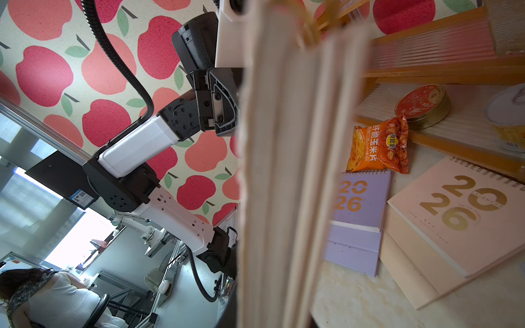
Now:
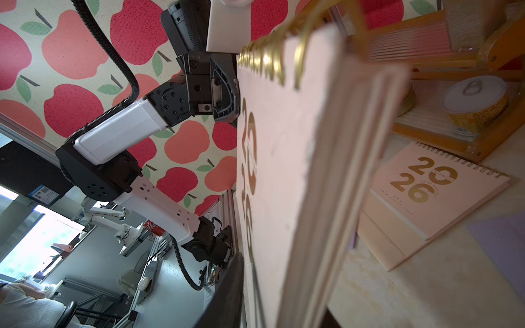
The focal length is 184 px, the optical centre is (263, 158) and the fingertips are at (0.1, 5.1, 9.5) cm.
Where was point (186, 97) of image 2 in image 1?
[196, 112]
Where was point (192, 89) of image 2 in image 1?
[202, 104]
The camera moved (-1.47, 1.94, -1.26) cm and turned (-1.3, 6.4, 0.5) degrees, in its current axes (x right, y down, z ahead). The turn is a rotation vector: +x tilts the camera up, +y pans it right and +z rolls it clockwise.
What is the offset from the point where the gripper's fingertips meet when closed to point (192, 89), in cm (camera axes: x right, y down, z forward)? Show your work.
Match in image 1: (202, 104)
Lens distortion: small
With the camera's turn undone = (202, 104) rotated by (1.3, -6.4, -0.5) degrees = (177, 98)
Shift in x = 177 - 192 = -15 px
Pixels from centre = 177 - 263 = -86 px
Depth = (focal length * move right - pixels from centre * move ahead) / shift = (184 * (-1.47) - (-86) * (-1.26)) / (-15) = (-270.48 - 108.36) / (-15) = -378.84 / (-15) = 25.3 cm
Right of the camera: about -9.7 cm
Down from the camera: about -8.9 cm
Offset = (right, down, depth) - fingertips = (-9.7, -8.9, 25.3) - (0.1, 5.1, 9.5) = (-9.8, -14.0, 15.8) cm
Between the fingers? no
